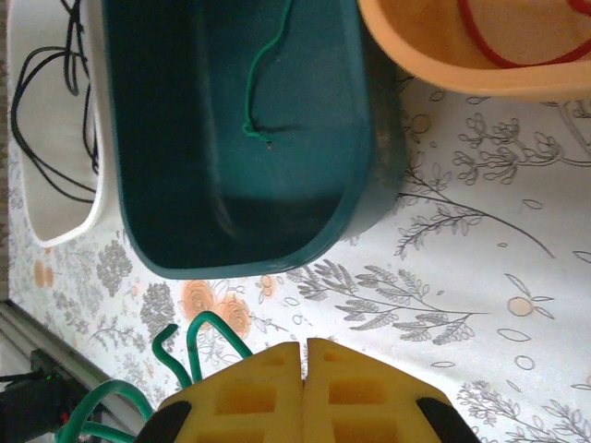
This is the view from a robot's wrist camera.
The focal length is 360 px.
If you stretched a string from point (527,407) straight to the teal bin at (231,139), how long would it be?
A. 79.5 cm
B. 21.3 cm
C. 153.4 cm
D. 41.2 cm
=> B
If you stretched a string from point (555,90) straight to point (403,137), how long would it be?
A. 8.4 cm
B. 4.3 cm
C. 2.2 cm
D. 16.3 cm
=> A
If you stretched a string from point (330,243) straight to point (548,338), how long would it be?
A. 4.4 cm
B. 0.9 cm
C. 2.0 cm
D. 9.6 cm
=> D
If you stretched a string from point (303,106) straight to point (291,363), how long would it be?
A. 10.0 cm
B. 16.1 cm
=> B
Tell me whether the teal bin at (231,139) is closer to the camera than point (527,407).
A. No
B. Yes
=> A
Which is at a greater distance from the camera, point (303,106) or point (555,90)?
A. point (303,106)
B. point (555,90)
=> A
